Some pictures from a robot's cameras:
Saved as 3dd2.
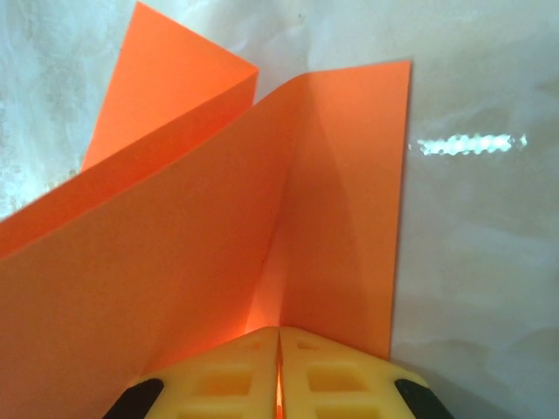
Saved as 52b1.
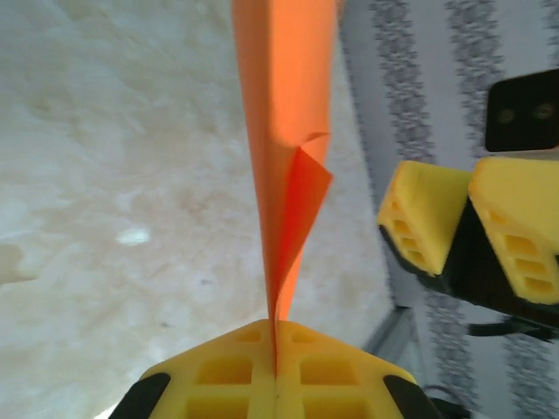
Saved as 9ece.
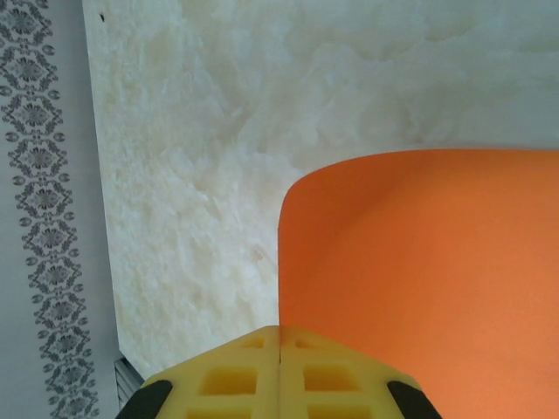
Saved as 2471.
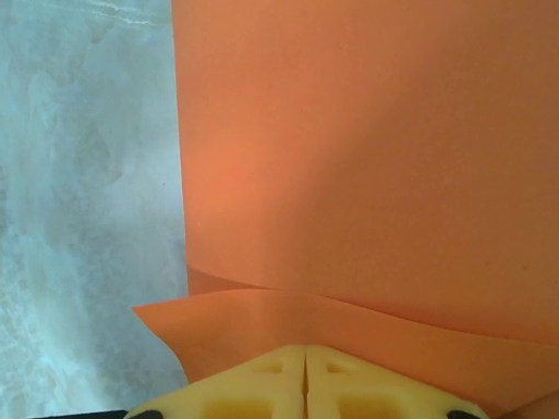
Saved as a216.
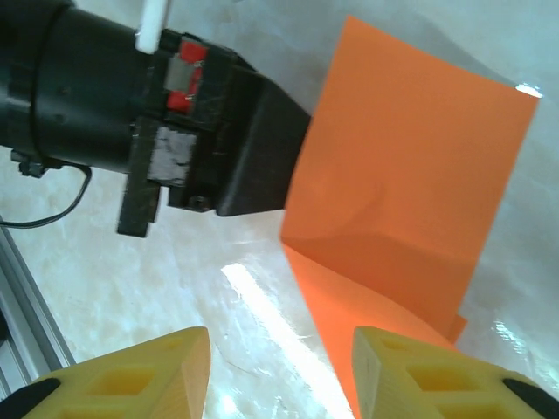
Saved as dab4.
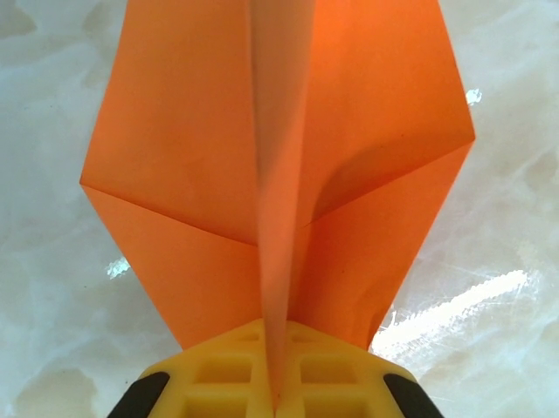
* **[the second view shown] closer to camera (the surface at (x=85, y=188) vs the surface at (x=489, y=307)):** the surface at (x=489, y=307)
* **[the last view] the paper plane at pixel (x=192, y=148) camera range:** 0.084 meters
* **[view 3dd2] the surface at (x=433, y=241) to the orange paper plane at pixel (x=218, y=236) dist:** 0.042 meters
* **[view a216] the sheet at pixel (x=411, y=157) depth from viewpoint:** 0.158 meters
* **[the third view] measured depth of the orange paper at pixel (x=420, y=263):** 0.162 meters
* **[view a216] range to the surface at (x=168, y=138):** 0.105 meters
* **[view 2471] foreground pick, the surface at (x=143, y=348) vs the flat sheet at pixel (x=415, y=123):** the flat sheet at pixel (x=415, y=123)
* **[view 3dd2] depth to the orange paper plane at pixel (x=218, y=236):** 0.073 meters
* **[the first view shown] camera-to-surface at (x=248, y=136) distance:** 0.069 meters
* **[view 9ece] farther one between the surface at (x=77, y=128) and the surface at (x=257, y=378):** the surface at (x=77, y=128)
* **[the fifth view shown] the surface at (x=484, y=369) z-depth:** 0.066 meters
